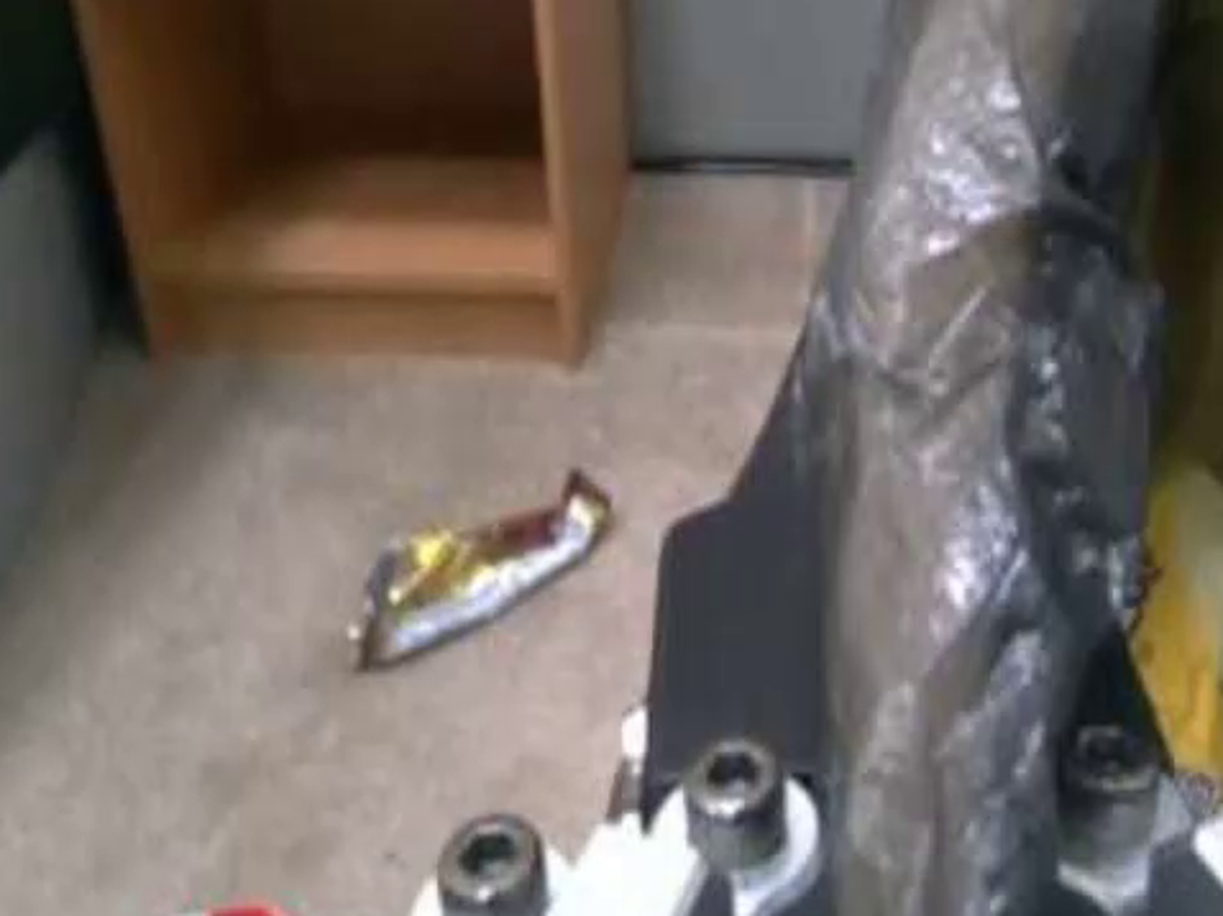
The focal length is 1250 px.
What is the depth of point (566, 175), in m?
1.017
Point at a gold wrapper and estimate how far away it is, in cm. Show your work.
Position in the image: (477, 576)
Endpoints: (358, 621), (609, 505)
Size in pixels = √((609 − 358)² + (621 − 505)²) = 277 px
Real size ≈ 19.0 cm
Distance from the camera = focal length × real size / size in pixels = 1250 × 19.0 / 277 = 85.7 cm
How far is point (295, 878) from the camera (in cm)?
71.8
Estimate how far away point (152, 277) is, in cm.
107.1
